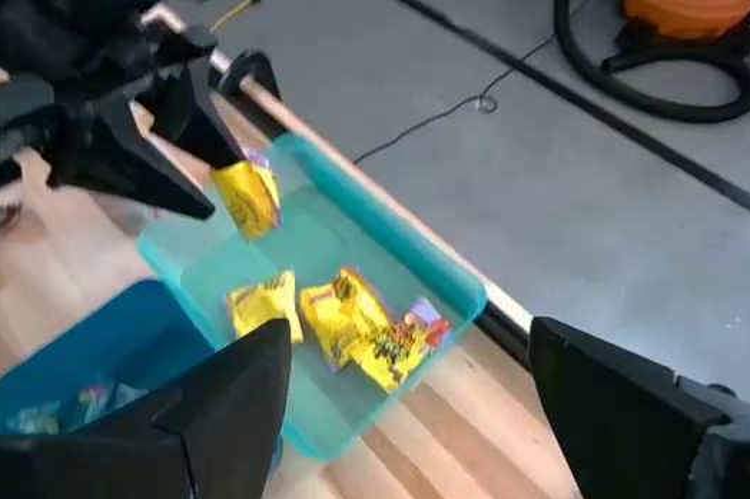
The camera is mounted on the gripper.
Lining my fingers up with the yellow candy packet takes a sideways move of 9.0 centimetres to the left.
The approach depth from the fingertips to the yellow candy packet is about 19.3 centimetres.
